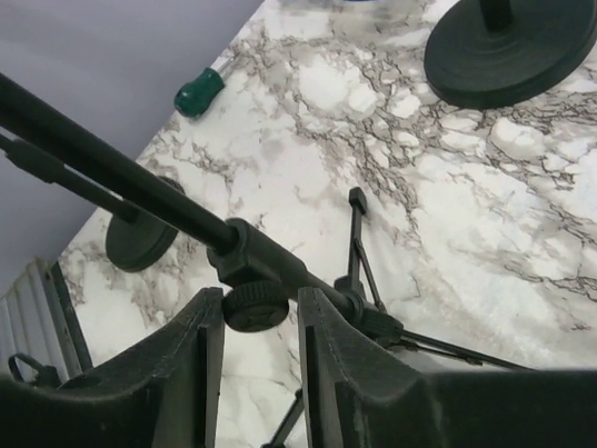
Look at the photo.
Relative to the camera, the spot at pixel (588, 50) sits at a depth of 11.1 in.
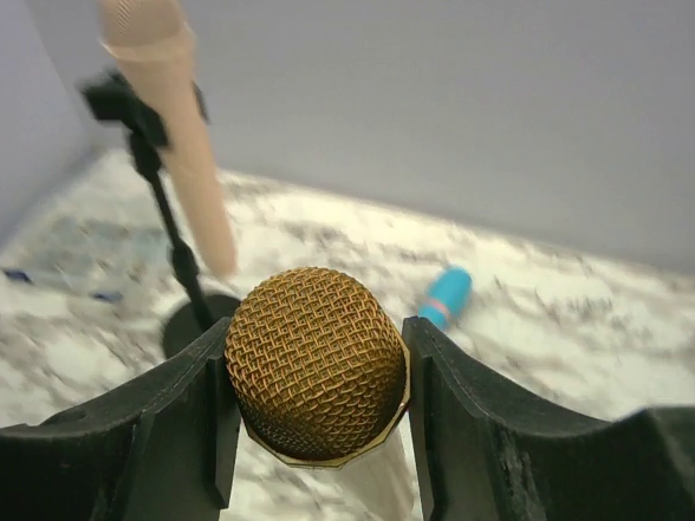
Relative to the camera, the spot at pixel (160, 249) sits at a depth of 24.4 in.
